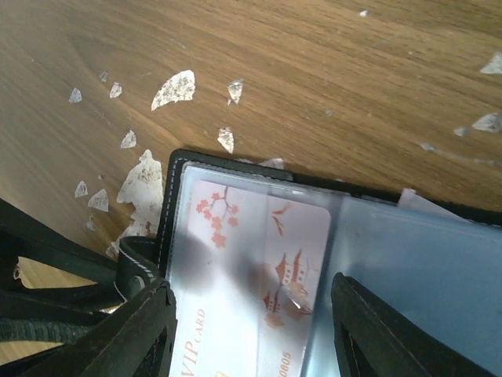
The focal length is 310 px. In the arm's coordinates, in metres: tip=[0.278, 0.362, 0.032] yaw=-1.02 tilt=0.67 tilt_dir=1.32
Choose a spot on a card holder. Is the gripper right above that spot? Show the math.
Card holder: pixel (246, 229)
Where the gripper would land: (268, 286)
Error right in the image ~ -0.008 m
Error up in the image ~ 0.019 m
Image right, in the arm's axes = (cos(yaw), sin(yaw)) = (cos(-1.02), sin(-1.02)) = (0.523, -0.852)
Image up, in the arm's axes = (-sin(yaw), cos(yaw)) = (0.852, 0.523)
Move = error right * image right + error up * image up = -0.008 * (0.523, -0.852) + 0.019 * (0.852, 0.523) = (0.012, 0.017) m
Target = tip + move = (0.278, 0.362) + (0.012, 0.017) = (0.290, 0.379) m
Length of the move = sqrt(0.012**2 + 0.017**2) = 0.021 m
Lined up (within 0.02 m)? 0.021 >= 0.02, so no
